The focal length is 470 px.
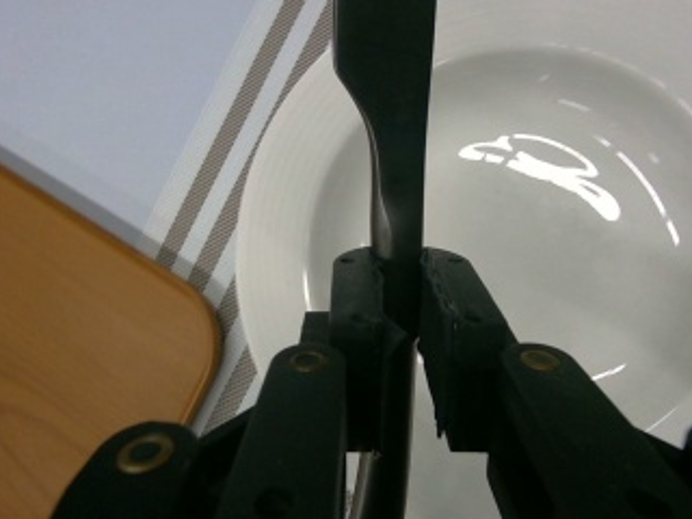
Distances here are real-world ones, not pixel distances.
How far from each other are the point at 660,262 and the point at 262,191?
0.153m

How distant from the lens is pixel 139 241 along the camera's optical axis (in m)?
0.253

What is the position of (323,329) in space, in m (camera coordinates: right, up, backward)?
(-0.004, -0.013, -0.085)

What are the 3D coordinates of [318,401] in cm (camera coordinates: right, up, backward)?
(-0.3, -1.8, -6.1)

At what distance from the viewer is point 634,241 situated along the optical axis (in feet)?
0.558

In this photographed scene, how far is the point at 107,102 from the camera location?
0.268 metres

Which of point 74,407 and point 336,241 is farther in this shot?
point 74,407

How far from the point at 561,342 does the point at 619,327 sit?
2.1 cm

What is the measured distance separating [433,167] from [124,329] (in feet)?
0.575

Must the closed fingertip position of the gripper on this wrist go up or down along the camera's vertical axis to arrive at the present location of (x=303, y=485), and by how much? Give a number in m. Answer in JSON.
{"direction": "down", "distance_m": 0.017}

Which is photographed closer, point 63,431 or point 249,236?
point 249,236

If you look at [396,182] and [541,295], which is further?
[541,295]

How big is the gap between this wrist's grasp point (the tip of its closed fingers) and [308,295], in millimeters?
84

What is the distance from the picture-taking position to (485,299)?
8.0cm

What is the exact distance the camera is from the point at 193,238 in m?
0.243

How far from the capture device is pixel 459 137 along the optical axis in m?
0.196

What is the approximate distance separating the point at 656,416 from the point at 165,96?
26.6cm

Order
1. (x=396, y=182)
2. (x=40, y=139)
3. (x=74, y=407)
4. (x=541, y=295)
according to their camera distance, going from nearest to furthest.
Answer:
1. (x=396, y=182)
2. (x=541, y=295)
3. (x=74, y=407)
4. (x=40, y=139)

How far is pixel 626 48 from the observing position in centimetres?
16.3

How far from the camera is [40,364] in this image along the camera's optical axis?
25.9cm

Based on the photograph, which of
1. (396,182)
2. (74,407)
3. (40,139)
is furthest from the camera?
(40,139)

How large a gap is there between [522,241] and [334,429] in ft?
0.503

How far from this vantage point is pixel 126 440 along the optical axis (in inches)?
2.31

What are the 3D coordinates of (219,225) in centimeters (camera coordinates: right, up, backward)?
(-6.4, 1.7, -23.9)

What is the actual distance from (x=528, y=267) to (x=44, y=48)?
30.3cm

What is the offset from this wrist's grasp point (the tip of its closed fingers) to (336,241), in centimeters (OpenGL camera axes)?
(-1.6, 1.4, -8.7)

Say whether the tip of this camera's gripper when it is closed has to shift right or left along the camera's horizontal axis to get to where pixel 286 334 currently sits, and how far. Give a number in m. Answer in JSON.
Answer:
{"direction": "left", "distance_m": 0.035}
